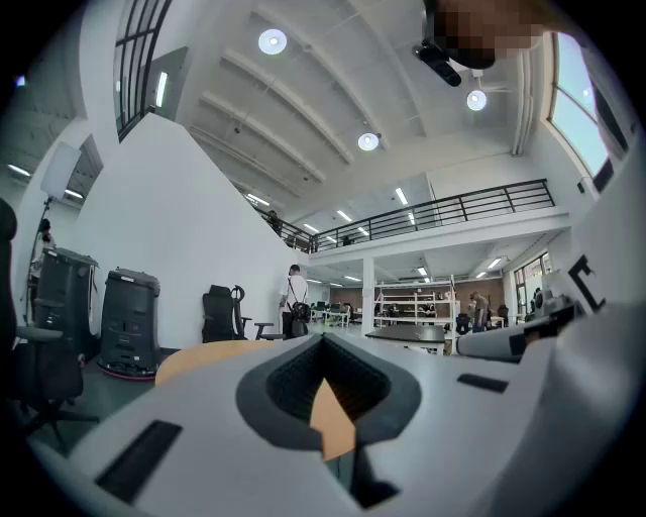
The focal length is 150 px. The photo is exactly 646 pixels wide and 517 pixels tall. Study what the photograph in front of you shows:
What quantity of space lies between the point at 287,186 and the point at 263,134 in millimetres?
2610

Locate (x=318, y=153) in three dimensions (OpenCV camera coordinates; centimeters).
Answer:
(-15.0, -419.3, 541.7)

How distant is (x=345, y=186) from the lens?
6.098 m

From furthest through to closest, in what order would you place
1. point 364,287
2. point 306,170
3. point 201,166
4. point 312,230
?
point 312,230, point 306,170, point 364,287, point 201,166

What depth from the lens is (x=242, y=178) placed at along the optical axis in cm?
624.1

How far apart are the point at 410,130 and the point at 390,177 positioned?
184.8 cm

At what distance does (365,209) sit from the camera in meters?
7.494

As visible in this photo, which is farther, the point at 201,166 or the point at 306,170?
the point at 306,170

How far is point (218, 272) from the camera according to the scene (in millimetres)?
2168

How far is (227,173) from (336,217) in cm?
598.2

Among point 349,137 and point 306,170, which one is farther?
point 306,170

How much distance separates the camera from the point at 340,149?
499.7 centimetres

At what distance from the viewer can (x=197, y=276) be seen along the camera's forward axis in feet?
6.218

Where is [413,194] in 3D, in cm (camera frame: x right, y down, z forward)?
(409.7, -289.9, 599.6)

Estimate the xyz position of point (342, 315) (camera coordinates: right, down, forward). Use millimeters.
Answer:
(1068, 2975, 7669)

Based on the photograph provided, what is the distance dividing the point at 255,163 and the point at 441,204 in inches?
277.29

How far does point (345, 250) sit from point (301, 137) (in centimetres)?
445.3

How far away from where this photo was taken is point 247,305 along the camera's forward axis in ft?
8.165

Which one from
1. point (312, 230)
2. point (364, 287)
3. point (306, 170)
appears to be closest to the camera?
point (364, 287)

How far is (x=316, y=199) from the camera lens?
703.1cm

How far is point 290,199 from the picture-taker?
307.74 inches

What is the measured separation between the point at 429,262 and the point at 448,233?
1.566 meters

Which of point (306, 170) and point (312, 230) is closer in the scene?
point (306, 170)
